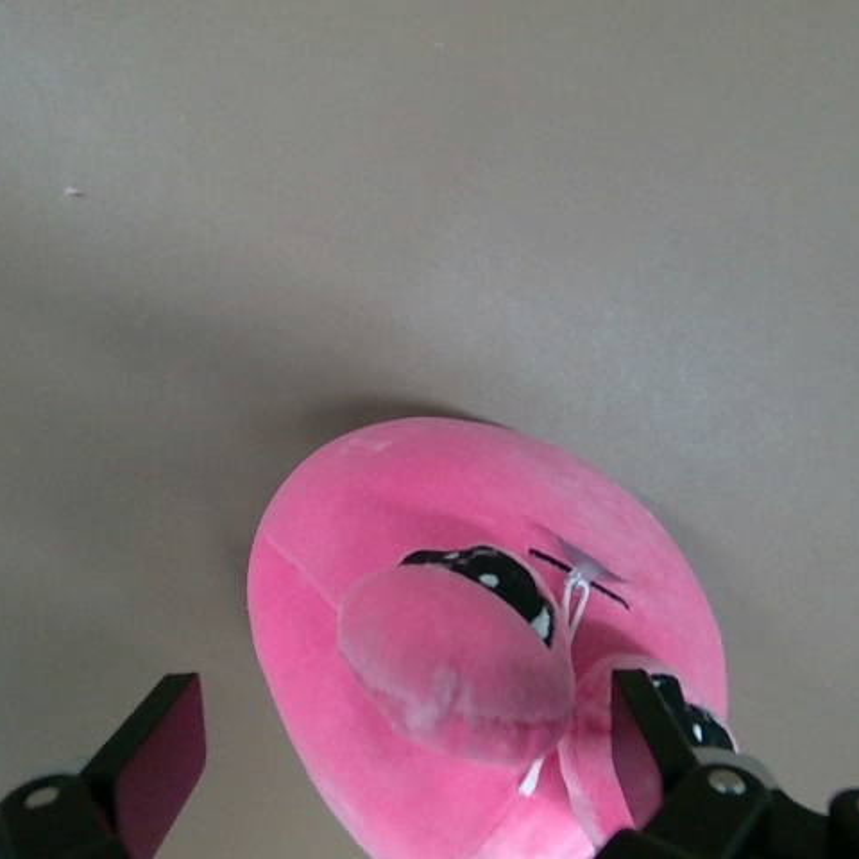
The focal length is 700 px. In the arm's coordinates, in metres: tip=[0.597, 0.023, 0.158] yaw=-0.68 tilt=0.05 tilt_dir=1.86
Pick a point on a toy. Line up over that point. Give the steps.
Toy: at (455, 580)
Spot straight below the gripper: (407, 684)
Gap right in the picture: about 0.012 m
Gap up in the picture: about 0.024 m
Picture right, in the arm's axes = (cos(yaw), sin(yaw)) = (cos(-0.68), sin(-0.68)) = (0.778, -0.629)
Picture up, in the arm's axes = (-sin(yaw), cos(yaw)) = (0.629, 0.778)
Move = gap right * picture right + gap up * picture up = 0.012 * (0.778, -0.629) + 0.024 * (0.629, 0.778) = (0.024, 0.011) m
Target = tip + move = (0.597, 0.023) + (0.024, 0.011) = (0.621, 0.034) m
Distance to move = sqrt(0.024^2 + 0.011^2) = 0.026 m
Already lined up (within 0.02 m)? 0.026 >= 0.02, so no
